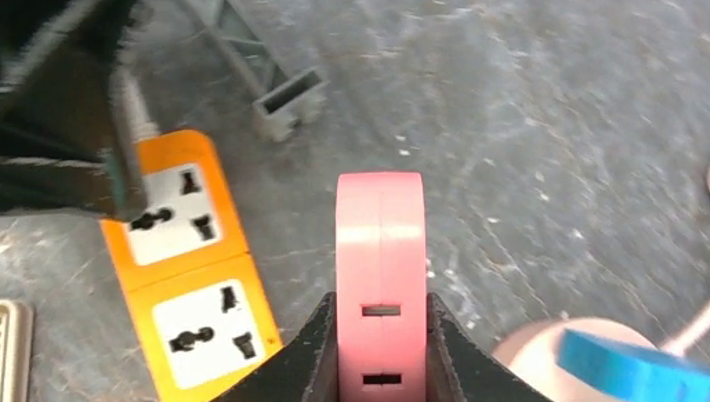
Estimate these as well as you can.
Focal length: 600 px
Quick check: how far is the spot at pixel (573, 312) from the spot at pixel (33, 286)? Give it in cm. A rough figure will do.
25
From this vantage point, how far off is the spot at pixel (701, 387)? Give it in cm. A rough figure will do.
21
nearer the camera? the spot at pixel (140, 195) or the spot at pixel (643, 116)
spot at pixel (140, 195)
Less than 20cm from the camera: is that where the spot at pixel (573, 312) is? Return a boolean.
false
For my depth test, please say which of the spot at pixel (33, 286) and the spot at pixel (305, 31) is the farther object.
spot at pixel (305, 31)
Depth reading at the spot at pixel (386, 218)? Give it in cm. A rough figure will do.
11
